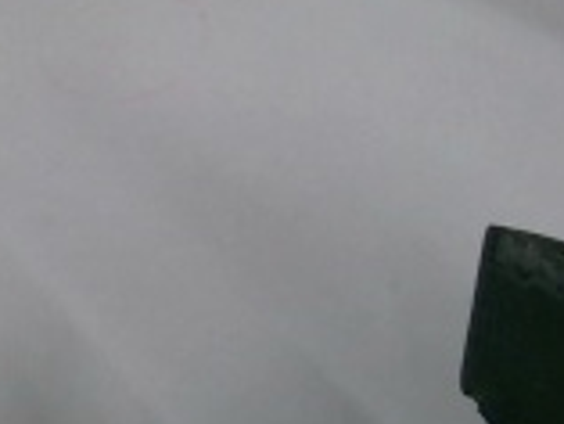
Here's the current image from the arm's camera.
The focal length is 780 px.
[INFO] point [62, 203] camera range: 14.6 centimetres
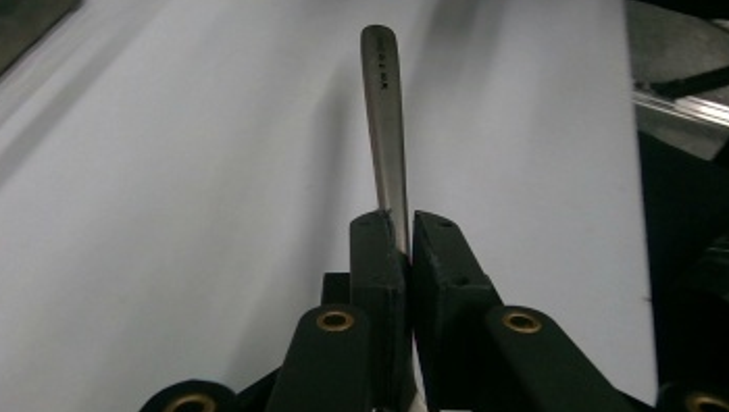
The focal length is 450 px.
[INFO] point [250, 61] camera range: 20.2 centimetres
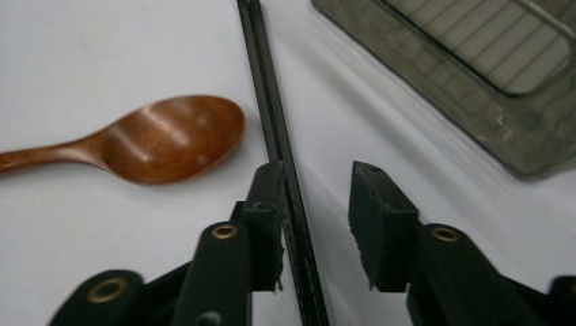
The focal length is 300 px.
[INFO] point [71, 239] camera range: 12.6 centimetres
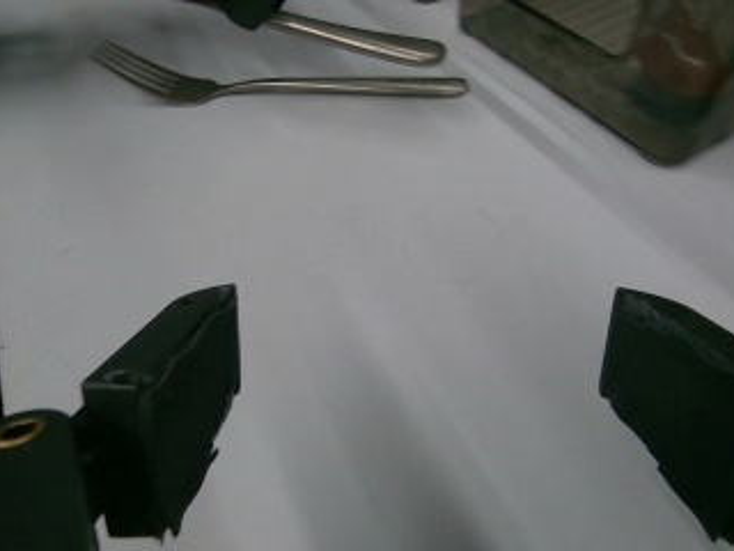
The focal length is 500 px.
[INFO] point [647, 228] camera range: 18.6 centimetres
